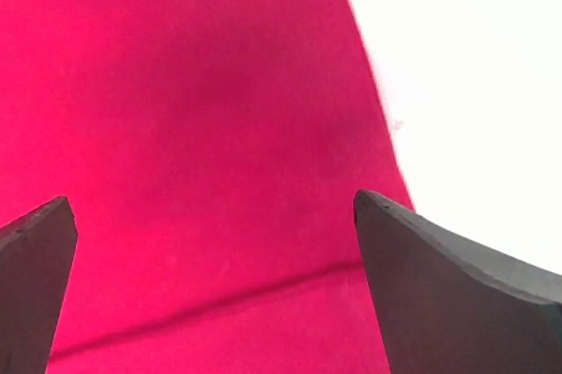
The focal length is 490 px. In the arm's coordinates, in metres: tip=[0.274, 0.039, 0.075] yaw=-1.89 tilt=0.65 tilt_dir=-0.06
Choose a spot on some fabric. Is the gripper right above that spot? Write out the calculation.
Fabric: pixel (169, 77)
Spot straight below the gripper: (244, 151)
Error right in the image ≈ -0.032 m
Error up in the image ≈ 0.031 m
Image right, in the arm's axes = (cos(yaw), sin(yaw)) = (cos(-1.89), sin(-1.89)) = (-0.314, -0.949)
Image up, in the arm's axes = (-sin(yaw), cos(yaw)) = (0.949, -0.314)
Move = error right * image right + error up * image up = -0.032 * (-0.314, -0.949) + 0.031 * (0.949, -0.314) = (0.039, 0.021) m
New position = tip + move = (0.274, 0.039) + (0.039, 0.021) = (0.313, 0.060) m
Length of the move = sqrt(0.039^2 + 0.021^2) = 0.044 m
Lined up (within 0.02 m)? 0.044 >= 0.02, so no
